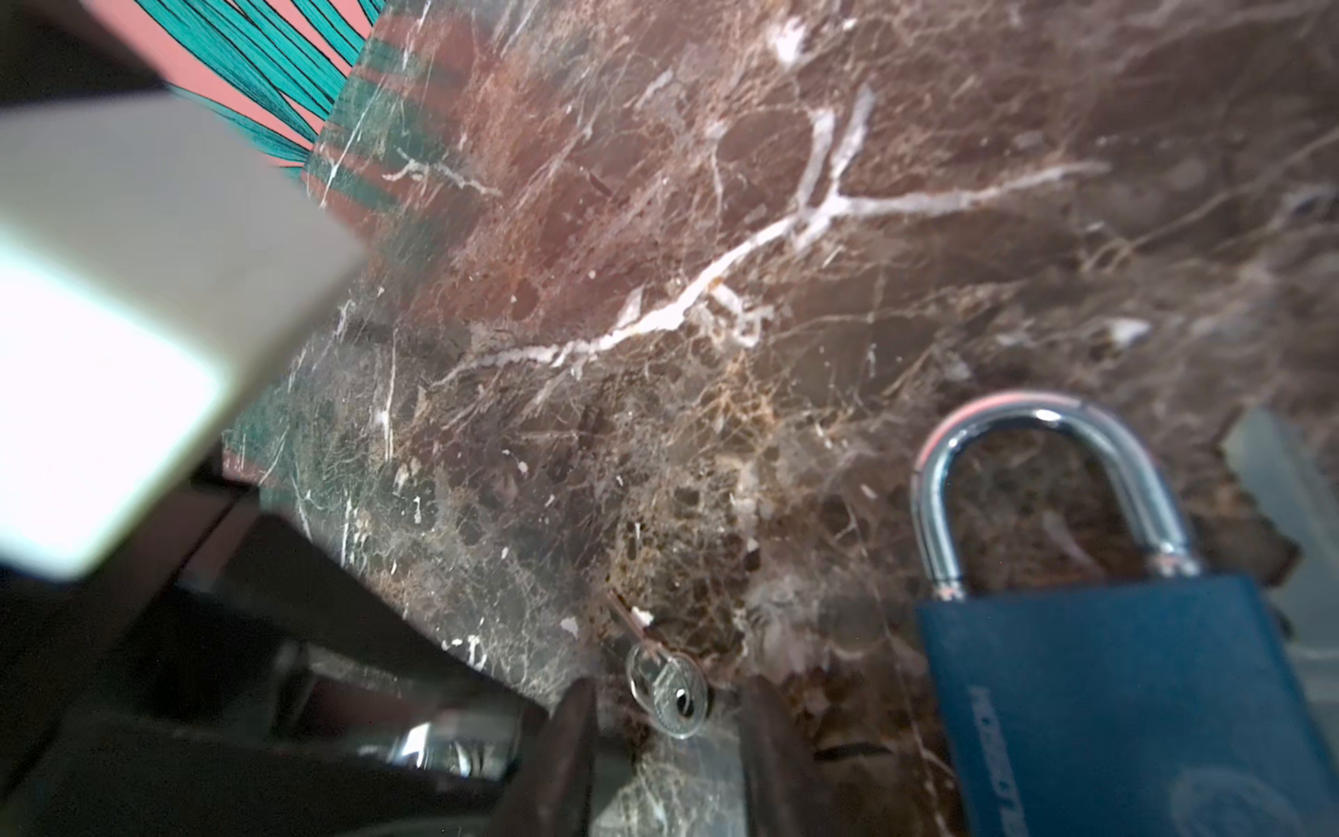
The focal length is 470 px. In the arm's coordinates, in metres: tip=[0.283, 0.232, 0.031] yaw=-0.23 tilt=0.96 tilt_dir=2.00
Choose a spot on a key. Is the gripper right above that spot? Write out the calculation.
Key: at (670, 699)
Going straight down, the gripper lands at: (710, 683)
Error right in the image ≈ -0.012 m
Error up in the image ≈ -0.005 m
Image right, in the arm's axes = (cos(yaw), sin(yaw)) = (cos(-0.23), sin(-0.23)) = (0.974, -0.228)
Image up, in the arm's axes = (-sin(yaw), cos(yaw)) = (0.228, 0.974)
Move = error right * image right + error up * image up = -0.012 * (0.974, -0.228) + (-0.005) * (0.228, 0.974) = (-0.013, -0.002) m
New position = tip + move = (0.283, 0.232) + (-0.013, -0.002) = (0.270, 0.230) m
Distance to move = sqrt((-0.013)^2 + (-0.002)^2) = 0.013 m
Lined up (within 0.02 m)? 0.013 < 0.02, so yes
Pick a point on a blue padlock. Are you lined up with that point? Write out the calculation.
Blue padlock: at (1123, 710)
Going straight down, the gripper lands at: (710, 683)
Error right in the image ≈ 0.070 m
Error up in the image ≈ 0.009 m (measured in the arm's xy plane; from this camera angle, the point appears below the landing spot)
Image right, in the arm's axes = (cos(yaw), sin(yaw)) = (cos(-0.23), sin(-0.23)) = (0.974, -0.228)
Image up, in the arm's axes = (-sin(yaw), cos(yaw)) = (0.228, 0.974)
Move = error right * image right + error up * image up = 0.070 * (0.974, -0.228) + 0.009 * (0.228, 0.974) = (0.070, -0.007) m
New position = tip + move = (0.283, 0.232) + (0.070, -0.007) = (0.353, 0.225) m
Distance to move = sqrt(0.070^2 + (-0.007)^2) = 0.070 m
Lined up (within 0.02 m)? 0.070 >= 0.02, so no
